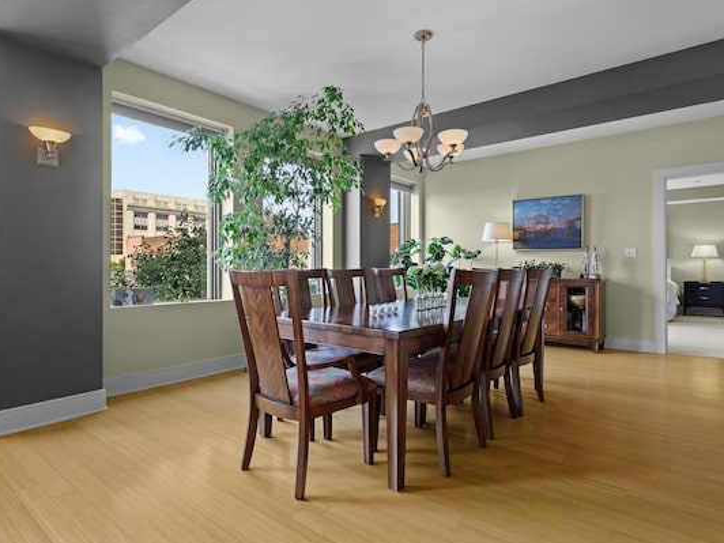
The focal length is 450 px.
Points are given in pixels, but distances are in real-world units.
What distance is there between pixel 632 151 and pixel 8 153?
600 centimetres

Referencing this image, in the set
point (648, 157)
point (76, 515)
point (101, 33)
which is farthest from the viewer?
point (648, 157)

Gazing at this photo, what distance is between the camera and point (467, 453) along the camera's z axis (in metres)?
2.43

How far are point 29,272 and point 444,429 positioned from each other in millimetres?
2743

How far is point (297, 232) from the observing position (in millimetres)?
4255

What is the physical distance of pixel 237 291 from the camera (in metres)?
2.24

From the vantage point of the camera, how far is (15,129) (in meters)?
2.89

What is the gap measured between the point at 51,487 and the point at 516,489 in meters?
2.16

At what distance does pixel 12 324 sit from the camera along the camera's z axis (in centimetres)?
288

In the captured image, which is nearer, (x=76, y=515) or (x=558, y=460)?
(x=76, y=515)

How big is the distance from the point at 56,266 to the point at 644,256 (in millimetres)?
5836

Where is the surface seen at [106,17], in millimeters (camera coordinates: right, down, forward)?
(-1419, -1418, 2572)

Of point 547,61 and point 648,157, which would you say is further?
point 648,157

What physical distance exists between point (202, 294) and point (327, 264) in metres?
1.71

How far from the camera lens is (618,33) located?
322cm

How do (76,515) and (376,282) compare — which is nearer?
(76,515)

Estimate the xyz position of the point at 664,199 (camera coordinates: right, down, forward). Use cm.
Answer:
(353, -84, 512)

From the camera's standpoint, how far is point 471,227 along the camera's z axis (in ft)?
22.0

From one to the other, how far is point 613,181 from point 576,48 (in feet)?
8.35

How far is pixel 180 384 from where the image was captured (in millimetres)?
3973

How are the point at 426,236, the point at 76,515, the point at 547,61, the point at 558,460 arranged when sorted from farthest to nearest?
1. the point at 426,236
2. the point at 547,61
3. the point at 558,460
4. the point at 76,515

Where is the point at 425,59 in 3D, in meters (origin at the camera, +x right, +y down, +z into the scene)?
(0.52, -1.73, 3.66)

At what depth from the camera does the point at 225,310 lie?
448 cm
